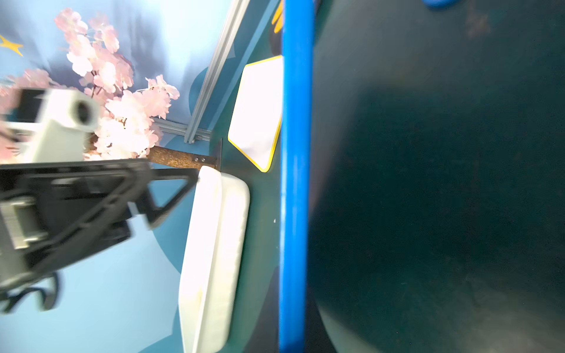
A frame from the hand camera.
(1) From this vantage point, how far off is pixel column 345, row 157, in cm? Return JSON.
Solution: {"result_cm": 22.1}
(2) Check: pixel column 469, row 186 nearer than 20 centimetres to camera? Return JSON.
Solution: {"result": true}
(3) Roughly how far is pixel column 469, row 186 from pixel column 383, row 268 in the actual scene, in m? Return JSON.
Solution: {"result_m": 0.086}
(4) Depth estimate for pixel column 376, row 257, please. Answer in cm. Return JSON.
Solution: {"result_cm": 17.5}
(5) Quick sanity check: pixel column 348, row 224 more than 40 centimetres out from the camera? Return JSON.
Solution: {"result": false}
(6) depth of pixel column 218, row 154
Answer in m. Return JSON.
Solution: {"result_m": 0.689}
